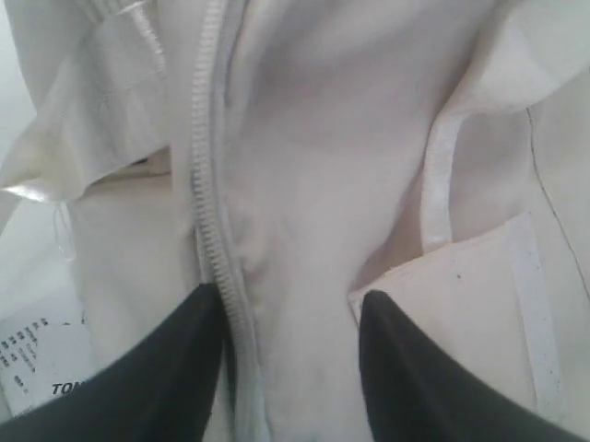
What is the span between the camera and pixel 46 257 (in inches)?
10.01

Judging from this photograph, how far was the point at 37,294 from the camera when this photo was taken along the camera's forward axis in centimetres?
25.2

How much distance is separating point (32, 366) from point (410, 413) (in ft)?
0.792

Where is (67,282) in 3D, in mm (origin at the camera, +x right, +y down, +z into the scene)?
(-127, 45, 257)

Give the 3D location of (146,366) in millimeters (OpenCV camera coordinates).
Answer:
(-25, 28, 78)

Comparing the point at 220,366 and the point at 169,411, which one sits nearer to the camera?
the point at 169,411

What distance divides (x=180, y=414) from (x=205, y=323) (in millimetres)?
21

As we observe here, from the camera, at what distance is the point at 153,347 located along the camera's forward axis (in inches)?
3.34

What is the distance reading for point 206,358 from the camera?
0.098 m

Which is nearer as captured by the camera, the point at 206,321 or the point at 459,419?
the point at 459,419

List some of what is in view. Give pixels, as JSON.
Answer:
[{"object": "zipper track", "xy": [207, 184]}]

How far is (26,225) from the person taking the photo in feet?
0.829

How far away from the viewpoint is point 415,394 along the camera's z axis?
0.075 meters

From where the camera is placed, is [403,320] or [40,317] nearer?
[403,320]

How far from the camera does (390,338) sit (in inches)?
3.63

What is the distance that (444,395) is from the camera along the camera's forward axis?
72 millimetres

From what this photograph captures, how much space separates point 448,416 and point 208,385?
0.184ft
